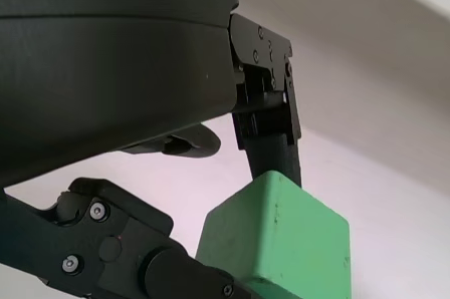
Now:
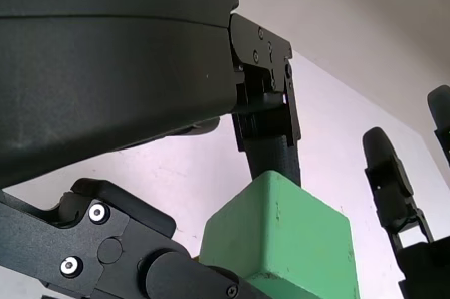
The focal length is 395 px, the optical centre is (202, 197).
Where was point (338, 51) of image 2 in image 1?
[413, 172]
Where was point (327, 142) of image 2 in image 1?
[415, 265]
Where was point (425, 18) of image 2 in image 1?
out of view
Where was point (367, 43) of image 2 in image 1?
[442, 163]
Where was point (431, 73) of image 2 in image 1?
out of view
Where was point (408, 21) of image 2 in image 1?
out of view
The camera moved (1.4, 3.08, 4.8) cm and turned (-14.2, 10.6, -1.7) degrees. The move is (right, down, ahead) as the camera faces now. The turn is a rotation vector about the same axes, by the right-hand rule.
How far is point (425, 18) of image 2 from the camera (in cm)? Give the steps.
Same point in image 1: out of view, so can't triangulate
Depth by eye ≈ 54.5 cm
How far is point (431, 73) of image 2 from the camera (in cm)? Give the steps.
Same point in image 1: out of view, so can't triangulate
Depth by eye ≈ 62.6 cm
